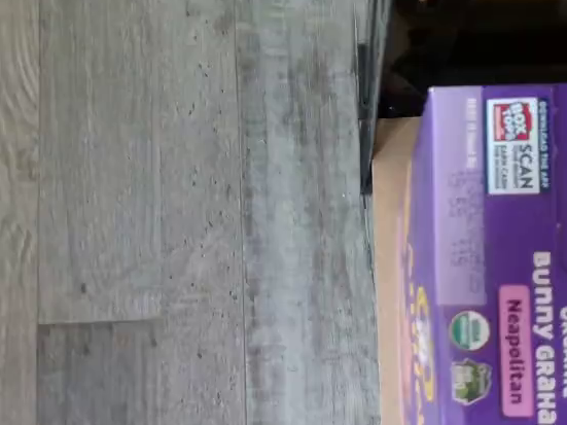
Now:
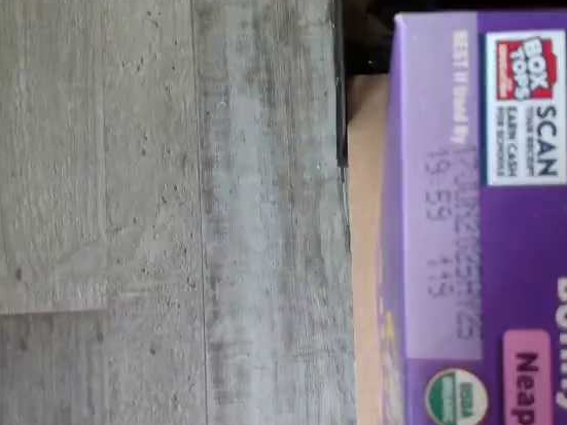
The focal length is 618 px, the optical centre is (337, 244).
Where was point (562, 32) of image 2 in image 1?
[535, 99]
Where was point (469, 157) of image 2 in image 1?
[477, 177]
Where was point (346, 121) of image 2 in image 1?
[371, 157]
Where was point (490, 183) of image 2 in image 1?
[490, 193]
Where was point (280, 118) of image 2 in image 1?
[310, 154]
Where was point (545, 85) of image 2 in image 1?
[525, 132]
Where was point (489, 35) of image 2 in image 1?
[489, 101]
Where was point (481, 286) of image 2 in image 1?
[484, 258]
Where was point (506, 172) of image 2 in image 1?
[501, 186]
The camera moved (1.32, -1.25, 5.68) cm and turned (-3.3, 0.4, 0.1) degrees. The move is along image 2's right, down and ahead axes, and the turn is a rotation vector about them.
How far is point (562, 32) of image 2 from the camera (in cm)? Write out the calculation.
Match in image 1: (535, 99)
Lens distortion: small
With the camera's turn undone = (535, 99) rotated by (3.3, -0.4, -0.1) degrees = (533, 61)
Disparity in x = 533 - 562 = -29 px
Pixels from centre = 533 - 337 = 196 px
Depth = (focal length × move right - pixels from centre × move ahead) / disparity = (618 × 1.32 - 196 × 5.68) / (-29) = (815.76 - 1113.28) / (-29) = -297.52 / (-29) = 10.3 cm
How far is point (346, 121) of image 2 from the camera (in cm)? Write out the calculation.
Match in image 1: (371, 157)
Lens distortion: small
With the camera's turn undone = (371, 157) rotated by (3.3, -0.4, -0.1) degrees = (367, 120)
Disparity in x = 367 - 346 = 21 px
Pixels from centre = 367 - 337 = 30 px
Depth = (focal length × move right - pixels from centre × move ahead) / disparity = (618 × 1.32 - 30 × 5.68) / 21 = (815.76 - 170.4) / 21 = 645.36 / 21 = 30.7 cm
